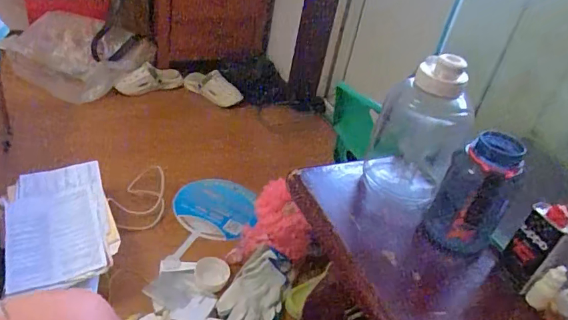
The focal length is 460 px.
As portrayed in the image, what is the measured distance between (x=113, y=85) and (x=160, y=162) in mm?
391

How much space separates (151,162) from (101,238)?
90.1cm

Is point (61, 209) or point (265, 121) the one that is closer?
point (61, 209)

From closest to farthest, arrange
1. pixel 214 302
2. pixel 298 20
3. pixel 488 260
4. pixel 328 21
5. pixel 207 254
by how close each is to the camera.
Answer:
1. pixel 488 260
2. pixel 214 302
3. pixel 207 254
4. pixel 298 20
5. pixel 328 21

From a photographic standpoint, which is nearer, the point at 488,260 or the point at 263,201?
the point at 488,260

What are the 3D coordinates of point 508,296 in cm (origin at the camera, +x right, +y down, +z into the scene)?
(29.4, 17.9, 64.9)

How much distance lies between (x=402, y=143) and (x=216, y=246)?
0.638 m

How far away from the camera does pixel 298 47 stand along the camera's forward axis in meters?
1.904

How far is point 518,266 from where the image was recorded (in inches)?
25.14

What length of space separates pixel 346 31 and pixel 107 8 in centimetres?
99.1

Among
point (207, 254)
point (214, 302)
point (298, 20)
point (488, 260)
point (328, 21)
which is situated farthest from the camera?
point (328, 21)

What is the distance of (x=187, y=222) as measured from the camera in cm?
134.1

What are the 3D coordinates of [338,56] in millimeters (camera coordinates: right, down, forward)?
(246, -480, 2166)

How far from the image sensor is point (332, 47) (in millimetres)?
2018

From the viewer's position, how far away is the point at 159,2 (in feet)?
5.471

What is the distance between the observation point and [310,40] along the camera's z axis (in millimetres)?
1896

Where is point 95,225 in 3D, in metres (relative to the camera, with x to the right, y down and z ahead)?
(-0.467, 0.162, 1.107)

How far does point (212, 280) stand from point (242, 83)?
90.4 centimetres

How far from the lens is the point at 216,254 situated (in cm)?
124.1

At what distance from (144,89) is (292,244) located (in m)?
0.995

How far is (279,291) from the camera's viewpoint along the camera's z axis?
3.834 ft

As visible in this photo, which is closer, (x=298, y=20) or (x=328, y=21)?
(x=298, y=20)

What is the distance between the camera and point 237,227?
1.324 m
